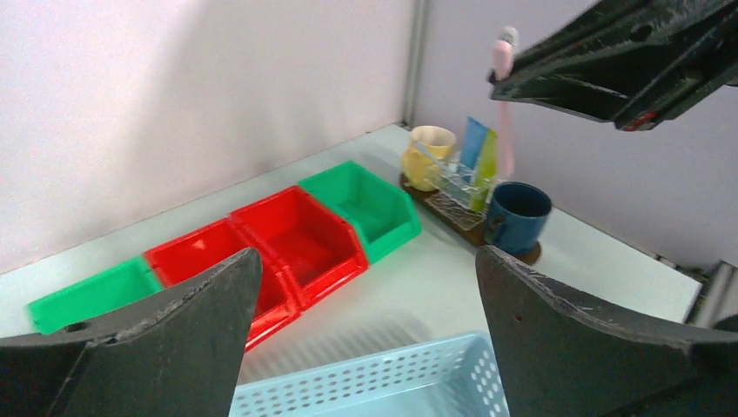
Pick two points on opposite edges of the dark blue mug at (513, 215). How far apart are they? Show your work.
Actual span ≈ 8.5 cm
Edge pixels: (489, 205), (542, 229)
Span in the image = √((542 − 489)² + (229 − 205)²) = 58 px
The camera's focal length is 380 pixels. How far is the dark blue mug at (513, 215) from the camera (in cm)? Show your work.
Depth = focal length × actual span ÷ span in the image = 380 × 8.5 ÷ 58 = 55.7 cm
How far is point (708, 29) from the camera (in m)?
0.173
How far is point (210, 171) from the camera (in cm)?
70.4
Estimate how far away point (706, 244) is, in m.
0.646
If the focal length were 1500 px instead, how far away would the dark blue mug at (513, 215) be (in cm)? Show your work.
Depth = focal length × actual span ÷ span in the image = 1500 × 8.5 ÷ 58 = 219.8 cm
